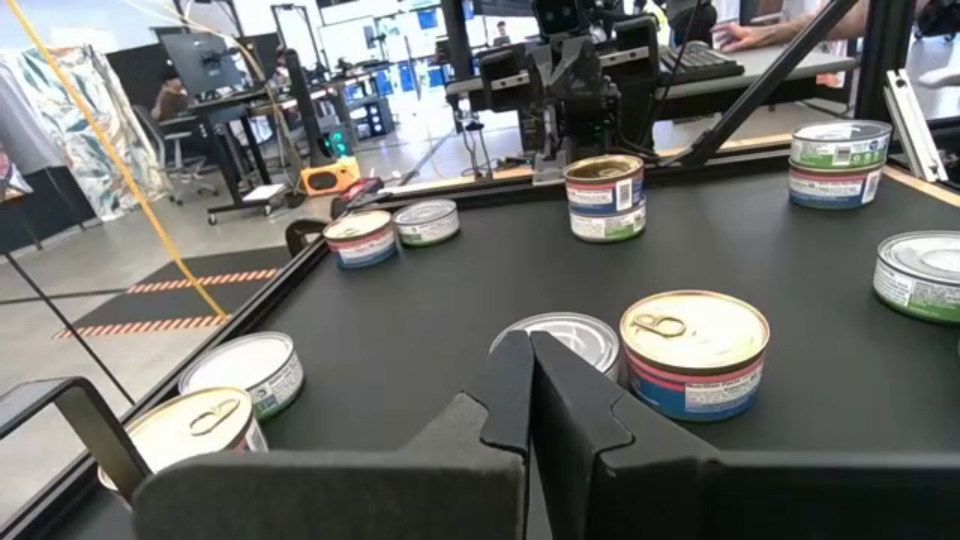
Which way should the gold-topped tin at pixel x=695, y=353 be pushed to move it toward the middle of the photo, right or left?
left
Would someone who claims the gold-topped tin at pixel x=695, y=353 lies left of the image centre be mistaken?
yes
